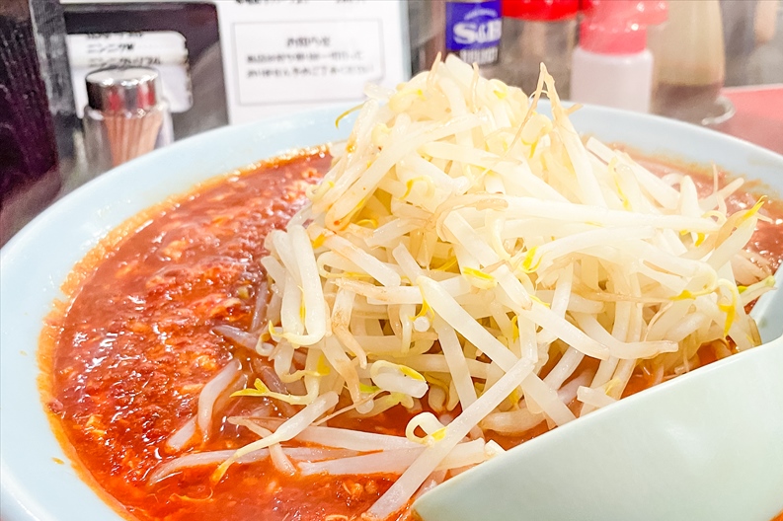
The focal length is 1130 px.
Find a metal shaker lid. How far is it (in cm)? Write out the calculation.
Position in the image: (122, 89)
Edges: (86, 90), (160, 88)
Size in pixels = √((160 - 86)² + (90 - 88)²) = 74 px
Actual size ≈ 4.0 cm
Depth = focal length · actual size / size in pixels = 1130 · 4.0 / 74 = 61.1 cm
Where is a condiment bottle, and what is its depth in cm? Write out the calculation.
Position in the image: (123, 115)
Edges: (108, 169), (137, 67)
Size in pixels = √((137 - 108)² + (169 - 67)²) = 106 px
Actual size ≈ 5.8 cm
Depth = focal length · actual size / size in pixels = 1130 · 5.8 / 106 = 61.8 cm
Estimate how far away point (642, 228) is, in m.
0.44
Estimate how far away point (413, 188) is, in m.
0.45
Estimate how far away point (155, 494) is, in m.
0.40
